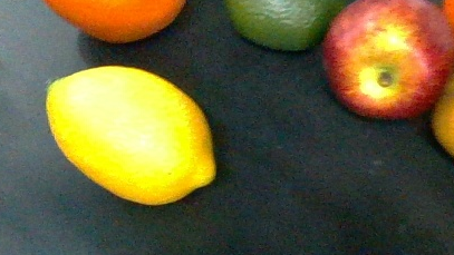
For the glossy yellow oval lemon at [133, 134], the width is 7.0 cm.
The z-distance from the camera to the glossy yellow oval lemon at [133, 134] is 20.4 cm.
